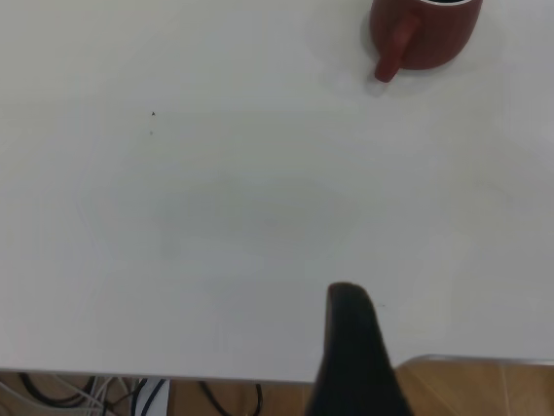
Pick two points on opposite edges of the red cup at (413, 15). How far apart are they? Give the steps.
Actual span ~ 9.5 cm
Edges: (370, 15), (478, 15)
Span in pixels = 478 - 370 = 108 px
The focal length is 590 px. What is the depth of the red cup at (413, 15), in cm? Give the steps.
Distance from the camera = focal length * actual span / span in pixels = 590 * 9.5 / 108 = 51.9 cm
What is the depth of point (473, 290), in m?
0.474
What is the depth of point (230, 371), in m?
0.453
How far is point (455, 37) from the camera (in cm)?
51.7
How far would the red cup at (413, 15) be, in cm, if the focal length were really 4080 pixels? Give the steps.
Distance from the camera = focal length * actual span / span in pixels = 4080 * 9.5 / 108 = 358.9 cm
